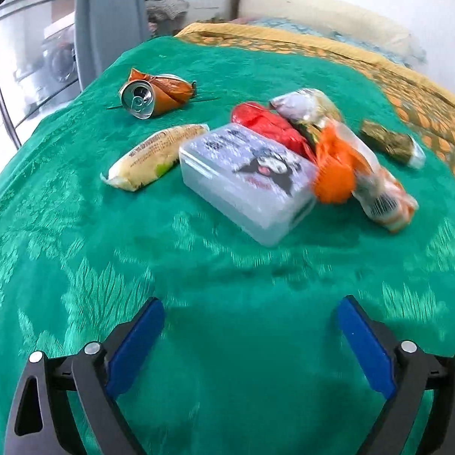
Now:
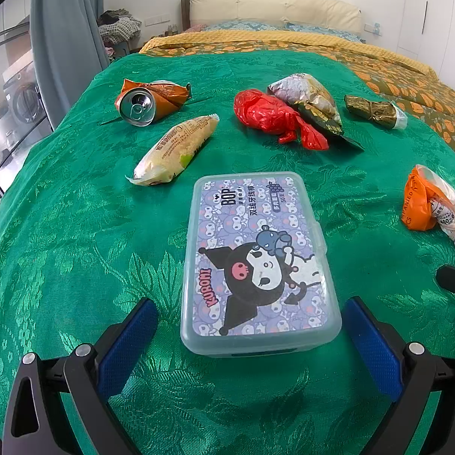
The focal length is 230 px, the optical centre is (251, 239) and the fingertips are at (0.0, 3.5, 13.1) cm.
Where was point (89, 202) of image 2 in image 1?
[68, 192]
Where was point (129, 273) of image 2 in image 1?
[77, 274]
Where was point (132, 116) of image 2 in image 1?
[133, 107]
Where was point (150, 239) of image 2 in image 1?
[100, 246]
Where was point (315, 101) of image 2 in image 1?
[320, 123]
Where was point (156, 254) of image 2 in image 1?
[101, 262]
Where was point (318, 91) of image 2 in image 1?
[326, 112]
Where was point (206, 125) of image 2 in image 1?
[194, 135]
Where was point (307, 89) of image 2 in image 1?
[313, 108]
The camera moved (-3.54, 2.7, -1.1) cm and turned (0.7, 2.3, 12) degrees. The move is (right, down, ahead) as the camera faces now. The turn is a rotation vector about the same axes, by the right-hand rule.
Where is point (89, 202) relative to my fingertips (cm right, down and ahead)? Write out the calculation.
Match in image 1: (68, 192)
Lens distortion: too large to triangulate
Depth by eye ≈ 15.6 cm
Right of the camera ≈ -13.7 cm
Down from the camera ≈ -3.1 cm
Offset = (right, down, depth) − fingertips = (-13.7, -3.1, 15.6) − (0.0, 3.5, 13.1) = (-13.7, -6.6, 2.5) cm
Between the fingers? no
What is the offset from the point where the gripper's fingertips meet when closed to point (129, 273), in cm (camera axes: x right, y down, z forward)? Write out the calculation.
Match in image 1: (77, 274)
Lens distortion: too large to triangulate
Depth by eye ≈ 12.0 cm
Right of the camera ≈ -7.2 cm
Down from the camera ≈ 2.0 cm
Offset = (right, down, depth) − fingertips = (-7.2, 2.0, 12.0) − (0.0, 3.5, 13.1) = (-7.2, -1.5, -1.1) cm
Between the fingers? no
